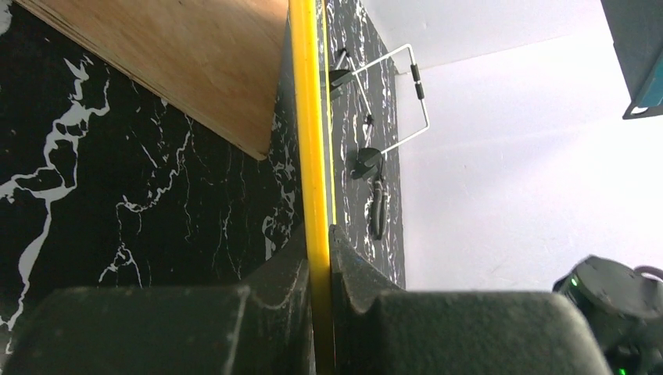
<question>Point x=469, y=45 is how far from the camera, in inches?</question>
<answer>33.0 inches</answer>
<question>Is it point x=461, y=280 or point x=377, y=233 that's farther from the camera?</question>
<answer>point x=461, y=280</answer>
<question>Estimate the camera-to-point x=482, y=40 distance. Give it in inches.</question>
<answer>32.2 inches</answer>
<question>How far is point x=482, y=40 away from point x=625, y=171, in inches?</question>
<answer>16.7 inches</answer>
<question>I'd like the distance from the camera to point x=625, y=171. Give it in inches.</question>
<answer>27.0 inches</answer>
